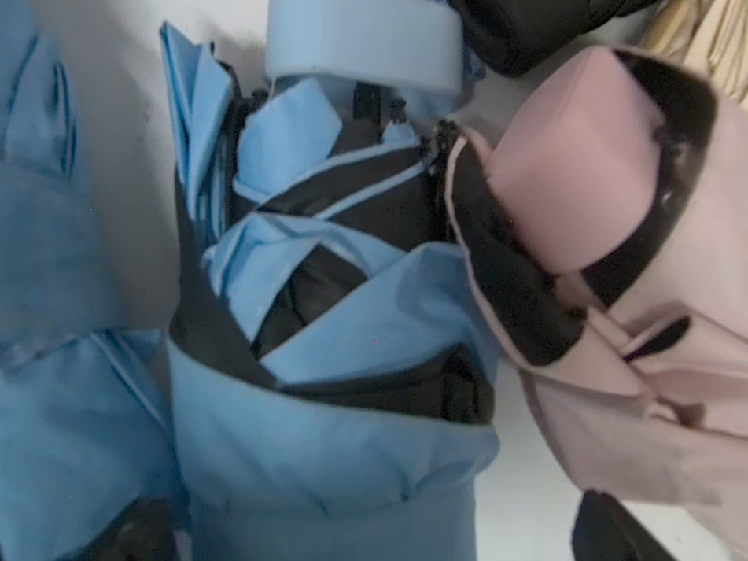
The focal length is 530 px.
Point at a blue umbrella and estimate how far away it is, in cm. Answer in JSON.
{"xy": [333, 351], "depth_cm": 9.0}
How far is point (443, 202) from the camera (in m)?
0.111
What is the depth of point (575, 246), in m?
0.099
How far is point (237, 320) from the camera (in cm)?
9.2
